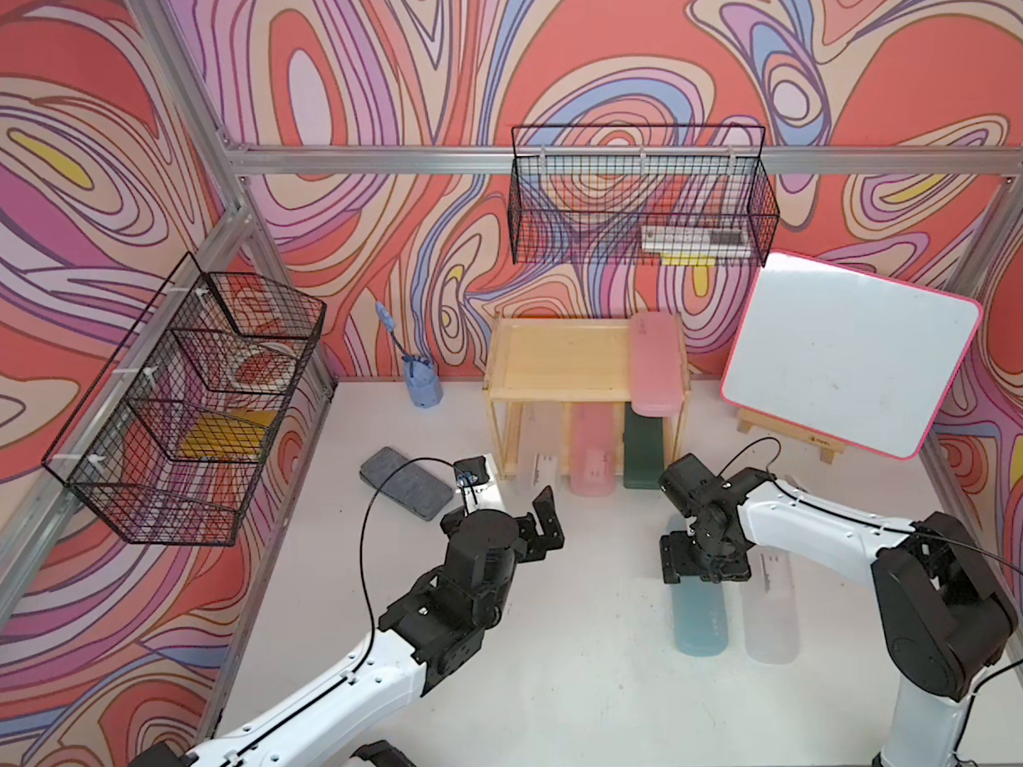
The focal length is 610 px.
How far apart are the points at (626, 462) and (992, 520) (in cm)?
62.1
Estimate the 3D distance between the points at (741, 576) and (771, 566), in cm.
12.2
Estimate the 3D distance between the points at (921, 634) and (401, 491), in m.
0.79
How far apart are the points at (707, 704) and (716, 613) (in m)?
0.12
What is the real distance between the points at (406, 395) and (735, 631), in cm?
73.8
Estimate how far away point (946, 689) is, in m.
0.50
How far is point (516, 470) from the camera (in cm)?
105.1
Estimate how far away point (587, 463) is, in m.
1.06
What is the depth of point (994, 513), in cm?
102.1
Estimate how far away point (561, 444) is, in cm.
108.2
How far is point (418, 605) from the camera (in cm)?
60.0
